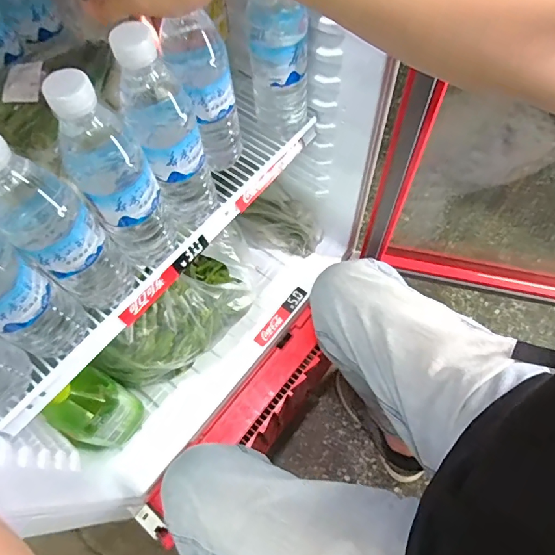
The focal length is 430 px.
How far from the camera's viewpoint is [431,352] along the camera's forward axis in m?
0.547

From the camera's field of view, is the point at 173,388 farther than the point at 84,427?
Yes

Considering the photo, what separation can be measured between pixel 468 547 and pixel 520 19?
418 mm

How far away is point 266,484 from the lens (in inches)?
20.34

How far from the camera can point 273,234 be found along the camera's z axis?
779 mm

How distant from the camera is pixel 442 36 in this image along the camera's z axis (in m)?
0.283

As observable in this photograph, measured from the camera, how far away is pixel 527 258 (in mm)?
1175

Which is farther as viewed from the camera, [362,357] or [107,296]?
[362,357]

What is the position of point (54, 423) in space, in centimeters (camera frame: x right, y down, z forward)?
(-27.9, 18.3, 53.4)

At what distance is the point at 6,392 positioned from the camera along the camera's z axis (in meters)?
0.403

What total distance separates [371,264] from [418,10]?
43.1cm

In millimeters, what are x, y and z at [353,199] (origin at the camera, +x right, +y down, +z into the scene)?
(118, -121, 663)

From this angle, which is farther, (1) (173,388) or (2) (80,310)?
(1) (173,388)

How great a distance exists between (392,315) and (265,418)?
0.290 m

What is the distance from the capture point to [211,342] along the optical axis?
63.6 cm

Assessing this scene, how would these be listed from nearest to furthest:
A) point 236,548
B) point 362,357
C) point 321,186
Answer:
point 236,548 → point 362,357 → point 321,186

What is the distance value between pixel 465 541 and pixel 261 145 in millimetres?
474

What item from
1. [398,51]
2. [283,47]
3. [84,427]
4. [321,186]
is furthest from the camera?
[321,186]

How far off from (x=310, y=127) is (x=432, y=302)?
0.300m

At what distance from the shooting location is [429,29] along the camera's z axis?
284 millimetres

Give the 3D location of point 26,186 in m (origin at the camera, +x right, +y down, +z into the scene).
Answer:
(-0.182, -0.066, 0.309)

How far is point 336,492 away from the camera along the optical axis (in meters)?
0.528

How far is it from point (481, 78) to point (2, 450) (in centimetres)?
51.2
